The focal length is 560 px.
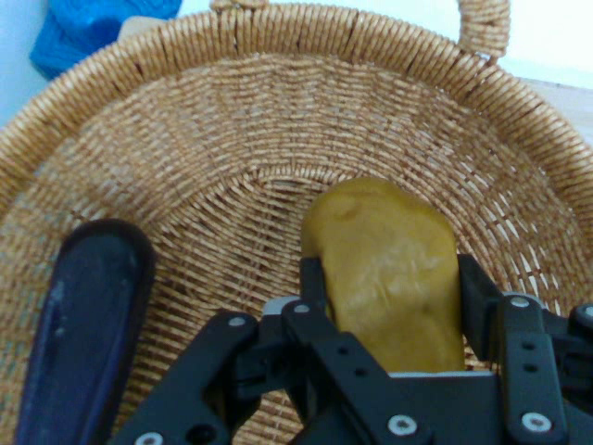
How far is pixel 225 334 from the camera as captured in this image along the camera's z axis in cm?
13.5

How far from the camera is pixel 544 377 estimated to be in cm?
10.6

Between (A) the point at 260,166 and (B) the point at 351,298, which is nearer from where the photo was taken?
(B) the point at 351,298

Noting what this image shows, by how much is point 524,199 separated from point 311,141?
101 mm

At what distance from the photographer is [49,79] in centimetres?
46.1

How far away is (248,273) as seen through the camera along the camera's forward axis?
268mm

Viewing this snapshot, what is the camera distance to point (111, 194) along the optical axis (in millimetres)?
261

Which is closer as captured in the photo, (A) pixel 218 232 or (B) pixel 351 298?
(B) pixel 351 298

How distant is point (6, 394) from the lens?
0.794ft

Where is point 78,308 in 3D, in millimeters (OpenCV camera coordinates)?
(-89, 35, 229)

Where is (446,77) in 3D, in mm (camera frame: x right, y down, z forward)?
(59, -58, 224)

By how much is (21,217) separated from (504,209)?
20.6 centimetres

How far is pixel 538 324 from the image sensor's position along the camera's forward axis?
132 mm

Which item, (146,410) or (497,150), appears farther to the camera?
(497,150)

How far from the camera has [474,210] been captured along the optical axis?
25.9 cm

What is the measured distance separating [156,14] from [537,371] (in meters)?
0.39

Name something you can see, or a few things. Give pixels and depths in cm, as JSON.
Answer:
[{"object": "long dark purple vegetable", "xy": [83, 334], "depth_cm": 22.7}]

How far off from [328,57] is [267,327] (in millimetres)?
134
